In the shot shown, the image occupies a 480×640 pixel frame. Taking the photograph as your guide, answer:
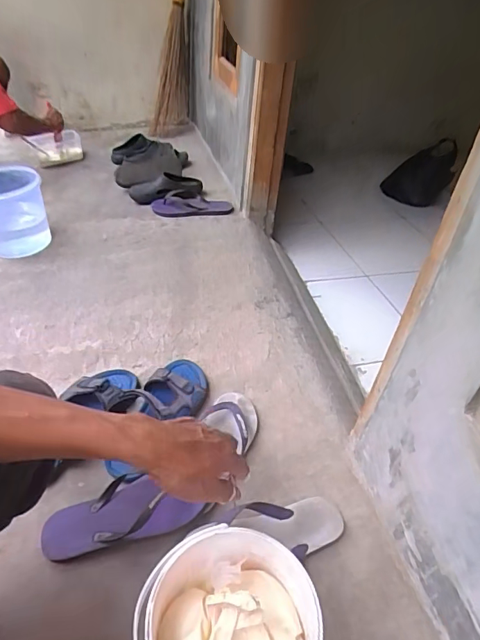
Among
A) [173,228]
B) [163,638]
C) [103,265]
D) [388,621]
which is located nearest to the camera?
[163,638]

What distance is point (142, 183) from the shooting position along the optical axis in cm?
154.3

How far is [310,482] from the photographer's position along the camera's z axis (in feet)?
2.52

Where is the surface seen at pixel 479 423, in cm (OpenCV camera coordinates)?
(27.9, 12.1, 51.8)

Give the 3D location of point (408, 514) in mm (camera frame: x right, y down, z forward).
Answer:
(246, 283, 649)

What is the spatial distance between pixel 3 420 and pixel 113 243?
1047mm

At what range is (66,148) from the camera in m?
1.78

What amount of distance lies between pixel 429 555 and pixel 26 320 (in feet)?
3.14

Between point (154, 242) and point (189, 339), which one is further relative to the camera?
point (154, 242)

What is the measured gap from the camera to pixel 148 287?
1.23 m

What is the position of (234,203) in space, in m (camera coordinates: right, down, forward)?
(-0.017, -0.385, 1.475)

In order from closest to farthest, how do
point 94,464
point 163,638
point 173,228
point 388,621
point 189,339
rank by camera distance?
1. point 163,638
2. point 388,621
3. point 94,464
4. point 189,339
5. point 173,228

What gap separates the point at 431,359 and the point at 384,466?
0.21 m

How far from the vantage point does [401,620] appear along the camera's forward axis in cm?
61.1

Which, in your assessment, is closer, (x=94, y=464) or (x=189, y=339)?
(x=94, y=464)

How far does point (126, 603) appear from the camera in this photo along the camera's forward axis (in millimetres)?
629

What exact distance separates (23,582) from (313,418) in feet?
1.77

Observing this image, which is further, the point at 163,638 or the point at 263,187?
the point at 263,187

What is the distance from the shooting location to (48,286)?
1.20 meters

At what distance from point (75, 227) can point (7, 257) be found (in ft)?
0.81

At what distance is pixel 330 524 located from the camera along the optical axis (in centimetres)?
69.4

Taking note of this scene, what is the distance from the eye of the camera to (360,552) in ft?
2.25

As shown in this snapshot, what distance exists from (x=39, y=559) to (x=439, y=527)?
580 mm
